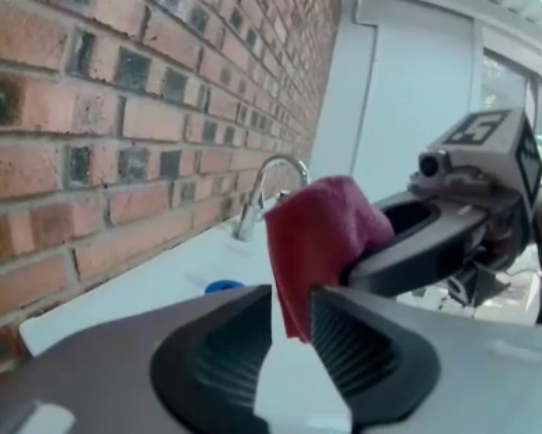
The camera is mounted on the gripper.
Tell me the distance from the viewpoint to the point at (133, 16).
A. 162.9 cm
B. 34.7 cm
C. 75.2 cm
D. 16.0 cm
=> D. 16.0 cm
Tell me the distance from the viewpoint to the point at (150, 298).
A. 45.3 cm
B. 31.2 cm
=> B. 31.2 cm
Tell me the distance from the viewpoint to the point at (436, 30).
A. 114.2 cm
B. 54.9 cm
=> A. 114.2 cm
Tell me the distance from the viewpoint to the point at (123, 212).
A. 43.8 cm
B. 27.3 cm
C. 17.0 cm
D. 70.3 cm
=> B. 27.3 cm
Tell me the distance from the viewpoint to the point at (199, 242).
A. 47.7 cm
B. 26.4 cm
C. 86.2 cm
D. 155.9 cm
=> A. 47.7 cm
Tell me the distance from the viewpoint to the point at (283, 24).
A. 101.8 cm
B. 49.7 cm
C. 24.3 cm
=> B. 49.7 cm
